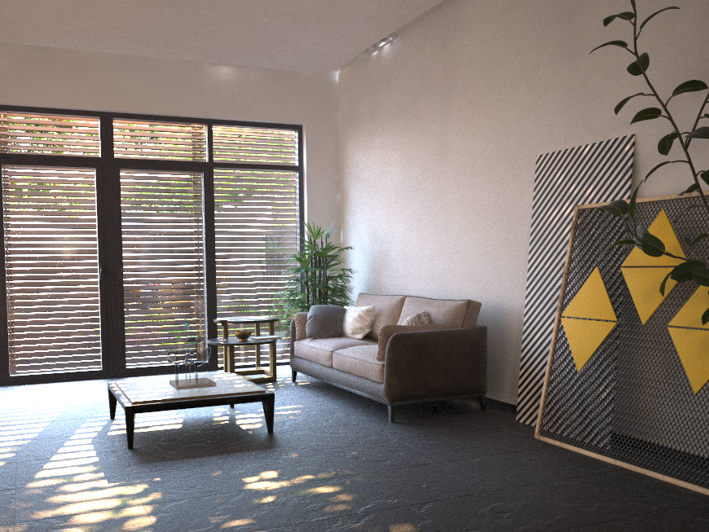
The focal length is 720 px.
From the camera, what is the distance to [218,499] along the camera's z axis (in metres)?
3.68

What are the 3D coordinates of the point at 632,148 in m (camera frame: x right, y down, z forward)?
(1.78, -0.75, 4.69)

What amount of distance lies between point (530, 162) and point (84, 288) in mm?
4953

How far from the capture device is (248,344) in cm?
721

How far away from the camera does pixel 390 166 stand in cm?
772

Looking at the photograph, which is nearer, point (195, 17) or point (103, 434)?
point (103, 434)

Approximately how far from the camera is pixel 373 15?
6549 millimetres

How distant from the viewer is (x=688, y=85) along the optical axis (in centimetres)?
361

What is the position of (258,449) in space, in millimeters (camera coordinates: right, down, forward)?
(-634, 1214, 4711)

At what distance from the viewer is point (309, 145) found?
877cm

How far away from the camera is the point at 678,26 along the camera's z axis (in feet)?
14.4

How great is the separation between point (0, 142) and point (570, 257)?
231 inches

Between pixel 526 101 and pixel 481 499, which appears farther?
pixel 526 101

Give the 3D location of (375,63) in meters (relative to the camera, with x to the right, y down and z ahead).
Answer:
(0.23, -2.21, 8.02)

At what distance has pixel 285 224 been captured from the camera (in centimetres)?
882

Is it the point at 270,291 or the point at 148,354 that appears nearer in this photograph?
the point at 148,354

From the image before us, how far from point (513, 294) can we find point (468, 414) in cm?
103

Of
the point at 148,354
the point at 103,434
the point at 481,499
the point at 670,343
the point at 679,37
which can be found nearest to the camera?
the point at 481,499

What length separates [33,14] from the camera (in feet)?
20.7

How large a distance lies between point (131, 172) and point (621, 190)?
539 centimetres

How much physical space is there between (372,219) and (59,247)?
11.2 feet

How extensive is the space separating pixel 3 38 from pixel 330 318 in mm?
4122

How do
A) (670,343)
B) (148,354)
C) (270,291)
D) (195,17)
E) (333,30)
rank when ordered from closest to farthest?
1. (670,343)
2. (195,17)
3. (333,30)
4. (148,354)
5. (270,291)
